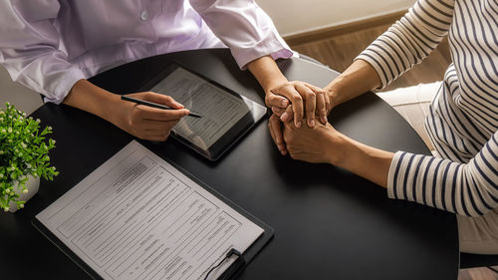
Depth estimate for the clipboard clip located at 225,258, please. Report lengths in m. The depth is 1.061 meters.
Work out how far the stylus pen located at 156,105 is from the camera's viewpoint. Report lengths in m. 1.196 meters, roughly.
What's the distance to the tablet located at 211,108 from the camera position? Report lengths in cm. Looks like 125.0 centimeters.
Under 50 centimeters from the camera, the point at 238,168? no
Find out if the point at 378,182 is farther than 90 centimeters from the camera yes
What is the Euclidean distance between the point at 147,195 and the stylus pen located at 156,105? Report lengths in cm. Just about 16.9 centimeters.
